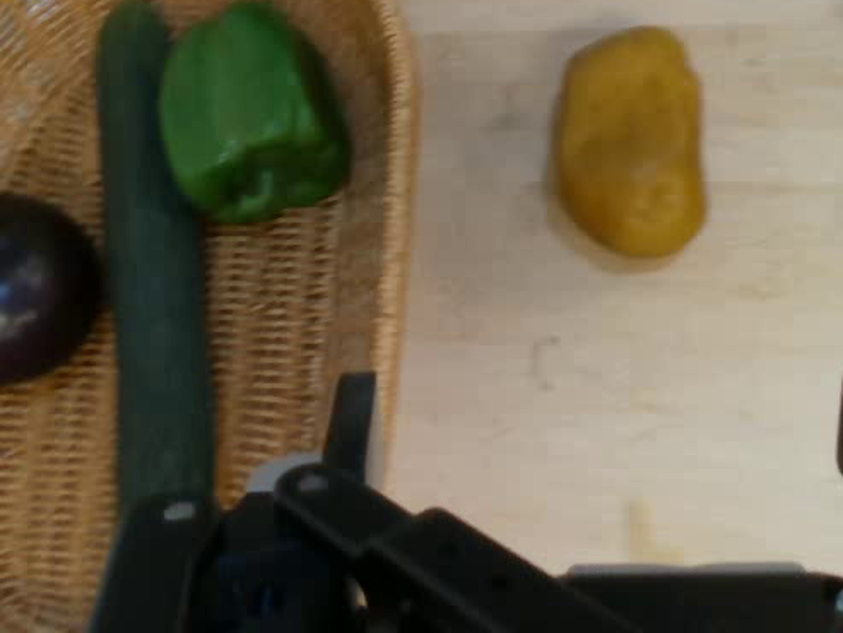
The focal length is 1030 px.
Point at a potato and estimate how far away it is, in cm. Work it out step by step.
Position in the image: (628, 141)
Edge pixels: (620, 31), (632, 258)
Size in the image = √((632 - 620)² + (258 - 31)²) = 227 px
Real size ≈ 9.1 cm
Distance = focal length × real size / size in the image = 1030 × 9.1 / 227 = 41.3 cm
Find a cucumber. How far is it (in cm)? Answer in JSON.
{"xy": [154, 293], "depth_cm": 40.6}
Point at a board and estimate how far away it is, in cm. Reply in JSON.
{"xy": [787, 324], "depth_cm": 39.9}
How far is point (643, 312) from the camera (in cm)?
41.4
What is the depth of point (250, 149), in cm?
40.0
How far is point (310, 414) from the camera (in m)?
0.42
